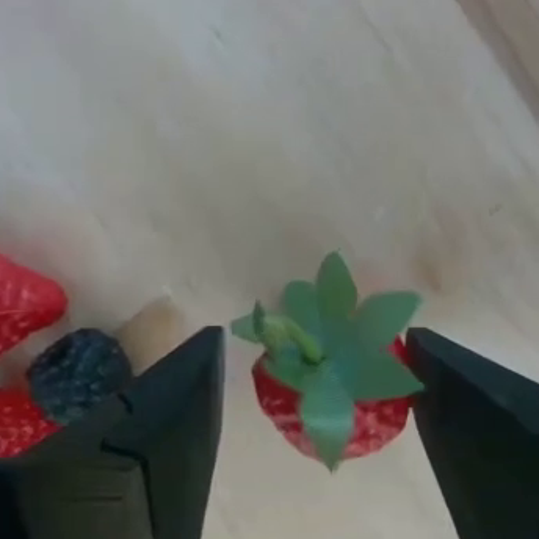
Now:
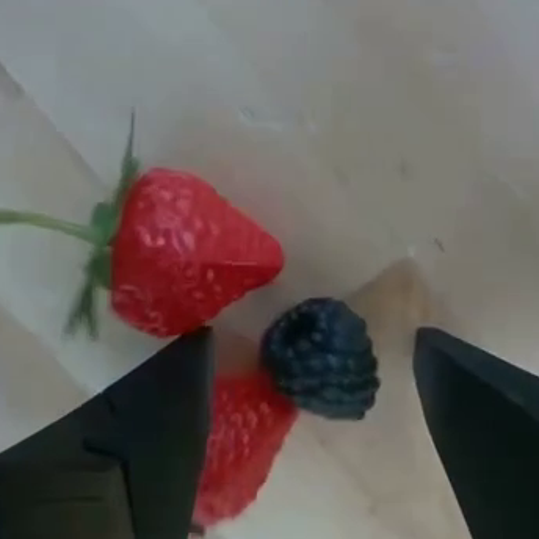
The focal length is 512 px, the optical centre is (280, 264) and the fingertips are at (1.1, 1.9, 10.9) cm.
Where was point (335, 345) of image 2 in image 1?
[80, 371]
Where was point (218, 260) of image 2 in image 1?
out of view
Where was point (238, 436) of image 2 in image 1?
[13, 446]
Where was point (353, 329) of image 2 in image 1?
[102, 356]
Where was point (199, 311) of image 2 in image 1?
out of view
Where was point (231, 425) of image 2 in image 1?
[7, 436]
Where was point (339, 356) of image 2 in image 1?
[82, 380]
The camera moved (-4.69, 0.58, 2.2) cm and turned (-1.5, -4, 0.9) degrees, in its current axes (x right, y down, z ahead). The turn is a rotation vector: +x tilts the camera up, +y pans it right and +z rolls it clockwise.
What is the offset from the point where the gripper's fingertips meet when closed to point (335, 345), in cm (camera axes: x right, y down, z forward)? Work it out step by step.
Same point in image 1: (80, 371)
Lens distortion: small
Corrected for the turn = (80, 371) rotated by (1.5, 4, -0.9) degrees = (123, 357)
Parallax in x = 123 - 335 = -212 px
Pixels from centre = 123 - 280 = -157 px
Depth = (focal length * move right - pixels from centre * move ahead) / parallax = (512 * (-4.69) - (-157) * 2.2) / (-212) = (-2401.28 - (-345.4)) / (-212) = -2055.88 / (-212) = 9.7 cm
Right of the camera = (x - centre x) * depth / focal length = (335 - 280) * 9.7 / 512 = 1.0 cm
Down from the camera = (y - centre y) * depth / focal length = (345 - 264) * 9.7 / 512 = 1.5 cm
From the fingertips = (right, down, depth) - fingertips = (1.0, 1.5, 9.7) - (1.1, 1.9, 10.9) = (-0.1, -0.4, -1.2) cm
Between the fingers? yes
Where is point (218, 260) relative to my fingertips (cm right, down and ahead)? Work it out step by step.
Same point in image 1: out of view, so can't triangulate
Depth ~ 10.0 cm
Right of the camera = (x - centre x) * depth / focal length = (218 - 280) * 10.0 / 512 = -1.2 cm
Down from the camera = (y - centre y) * depth / focal length = (260 - 264) * 10.0 / 512 = -0.1 cm
From the fingertips = (right, down, depth) - fingertips = (-1.2, -0.1, 10.0) - (1.1, 1.9, 10.9) = (-2.3, -2.0, -0.9) cm
Between the fingers? no
